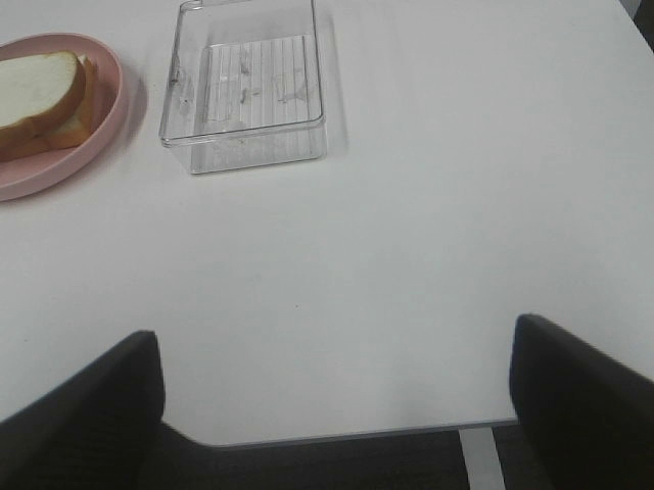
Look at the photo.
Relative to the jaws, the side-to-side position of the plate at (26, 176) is 26cm left.
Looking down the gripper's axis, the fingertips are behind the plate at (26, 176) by 35cm.
